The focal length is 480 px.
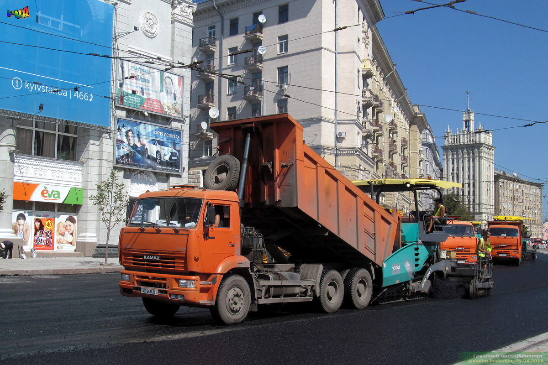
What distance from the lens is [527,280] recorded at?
19031 mm

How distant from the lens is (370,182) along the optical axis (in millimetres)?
12414

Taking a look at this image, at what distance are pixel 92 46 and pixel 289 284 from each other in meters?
21.6

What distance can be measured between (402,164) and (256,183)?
5790 cm

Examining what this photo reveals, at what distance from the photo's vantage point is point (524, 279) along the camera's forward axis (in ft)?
63.3

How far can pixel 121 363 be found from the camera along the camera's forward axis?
18.4 ft

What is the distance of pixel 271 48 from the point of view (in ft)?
133

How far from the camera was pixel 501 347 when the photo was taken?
22.5 ft

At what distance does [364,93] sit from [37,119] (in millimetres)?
27135

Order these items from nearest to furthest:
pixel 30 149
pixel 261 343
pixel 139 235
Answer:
pixel 261 343 < pixel 139 235 < pixel 30 149

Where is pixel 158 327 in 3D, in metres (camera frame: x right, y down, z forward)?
(-1.90, 2.37, 7.94)

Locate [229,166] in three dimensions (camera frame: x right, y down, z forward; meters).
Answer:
(-0.84, -0.29, 9.04)

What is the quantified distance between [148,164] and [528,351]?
25504 millimetres

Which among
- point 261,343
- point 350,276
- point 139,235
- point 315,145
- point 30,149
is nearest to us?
point 261,343

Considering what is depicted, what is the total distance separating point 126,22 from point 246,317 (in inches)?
941

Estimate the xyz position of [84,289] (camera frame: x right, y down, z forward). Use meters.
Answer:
(-5.15, 2.92, 13.18)

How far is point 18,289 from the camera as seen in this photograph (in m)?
12.7

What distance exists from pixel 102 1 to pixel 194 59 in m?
19.3

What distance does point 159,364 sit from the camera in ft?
18.4

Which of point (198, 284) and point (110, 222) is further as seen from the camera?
point (110, 222)

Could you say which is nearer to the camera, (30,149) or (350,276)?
(350,276)

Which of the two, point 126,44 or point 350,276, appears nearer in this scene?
point 350,276

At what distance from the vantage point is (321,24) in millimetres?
37688
